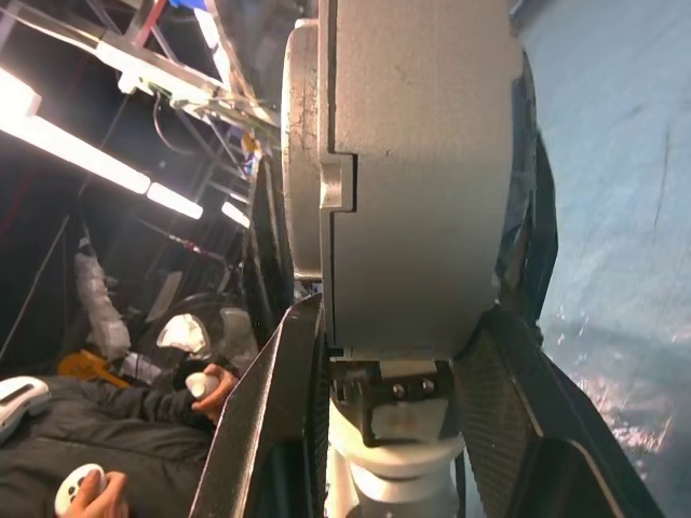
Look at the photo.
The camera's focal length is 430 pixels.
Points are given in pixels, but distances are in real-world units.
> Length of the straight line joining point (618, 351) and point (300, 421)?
18.8 cm
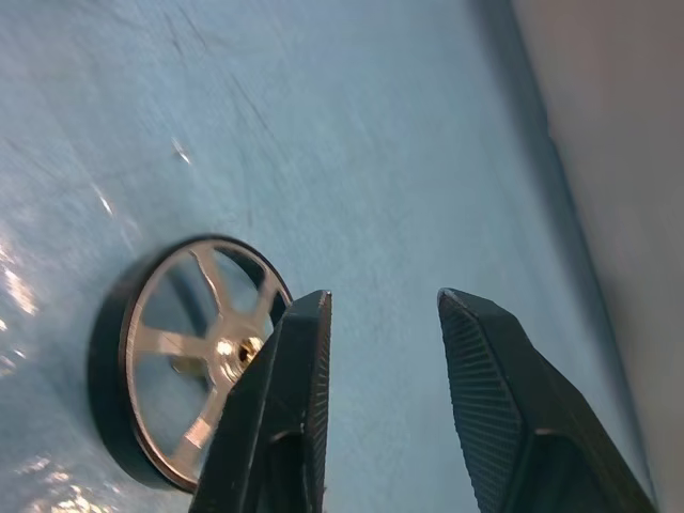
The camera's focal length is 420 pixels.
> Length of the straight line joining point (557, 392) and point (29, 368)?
14.5 cm
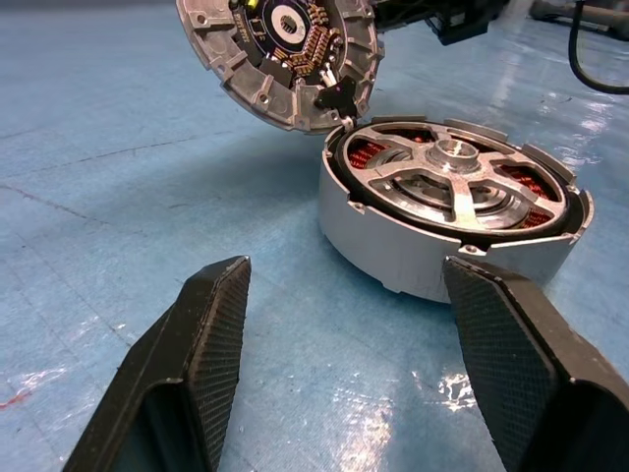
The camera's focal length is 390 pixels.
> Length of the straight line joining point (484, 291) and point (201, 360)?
6.0 cm
